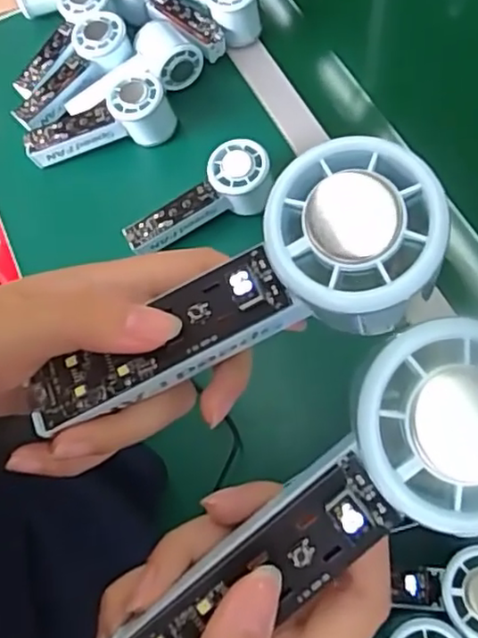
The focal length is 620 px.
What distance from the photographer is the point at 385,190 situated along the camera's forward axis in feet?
0.621

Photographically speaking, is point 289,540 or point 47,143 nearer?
point 289,540

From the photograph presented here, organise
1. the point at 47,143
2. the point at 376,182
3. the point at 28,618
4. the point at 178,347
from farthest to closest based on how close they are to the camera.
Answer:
the point at 47,143, the point at 28,618, the point at 178,347, the point at 376,182

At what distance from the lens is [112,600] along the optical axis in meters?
0.225

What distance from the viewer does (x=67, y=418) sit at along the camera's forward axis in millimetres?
222

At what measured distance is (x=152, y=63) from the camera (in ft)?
2.119

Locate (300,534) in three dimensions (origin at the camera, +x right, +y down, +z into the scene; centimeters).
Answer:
(1.9, 6.2, 19.6)

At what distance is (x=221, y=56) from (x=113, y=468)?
463 mm

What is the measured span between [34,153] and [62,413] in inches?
18.61

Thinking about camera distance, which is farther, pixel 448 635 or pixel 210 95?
pixel 210 95

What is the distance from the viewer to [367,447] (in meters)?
0.183

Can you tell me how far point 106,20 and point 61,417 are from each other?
1.787 ft

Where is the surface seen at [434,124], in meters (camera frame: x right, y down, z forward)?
(0.375, -0.372, 1.116)

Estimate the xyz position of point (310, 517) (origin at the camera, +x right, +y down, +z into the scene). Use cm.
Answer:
(2.2, 5.8, 19.5)

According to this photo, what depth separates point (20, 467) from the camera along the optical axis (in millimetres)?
228

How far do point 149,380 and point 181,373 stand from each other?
0.013m

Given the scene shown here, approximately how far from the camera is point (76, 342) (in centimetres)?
20.5

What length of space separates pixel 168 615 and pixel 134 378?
70mm

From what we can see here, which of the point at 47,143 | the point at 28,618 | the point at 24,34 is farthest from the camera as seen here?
the point at 24,34

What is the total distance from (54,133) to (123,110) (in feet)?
0.258

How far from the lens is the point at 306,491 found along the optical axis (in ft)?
0.649

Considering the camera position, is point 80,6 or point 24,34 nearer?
point 80,6

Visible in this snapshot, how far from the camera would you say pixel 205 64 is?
679mm
